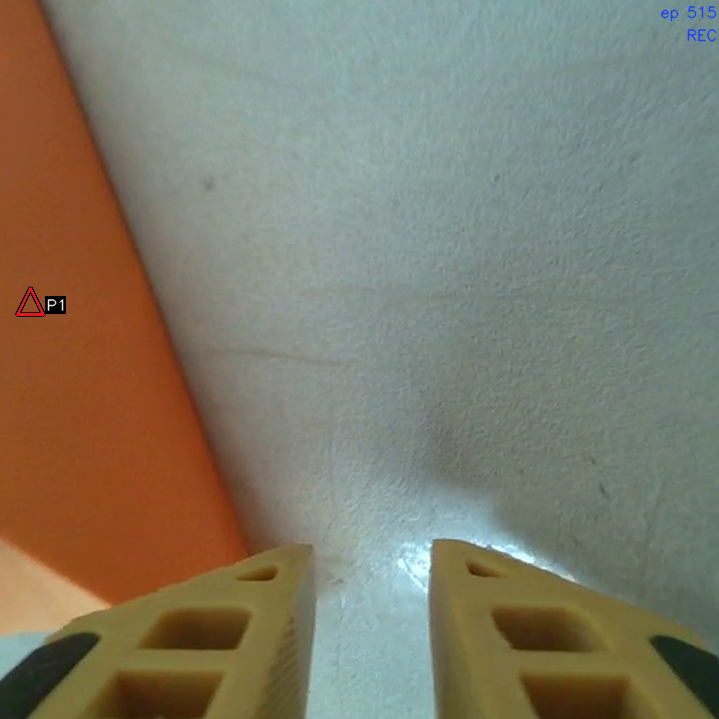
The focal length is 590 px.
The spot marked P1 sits 118 mm from the camera.
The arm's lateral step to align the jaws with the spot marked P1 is 70 mm left.
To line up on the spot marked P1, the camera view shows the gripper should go up.
